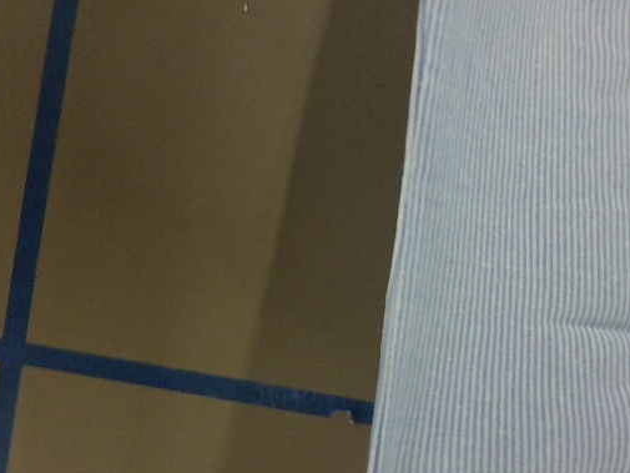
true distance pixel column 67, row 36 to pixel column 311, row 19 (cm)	10.0
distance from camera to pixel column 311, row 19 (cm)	24.0
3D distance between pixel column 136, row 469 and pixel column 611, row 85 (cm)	25.0
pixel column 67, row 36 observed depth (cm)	24.2
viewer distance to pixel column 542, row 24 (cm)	23.2
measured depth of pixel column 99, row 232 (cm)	24.3
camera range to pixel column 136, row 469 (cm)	24.2
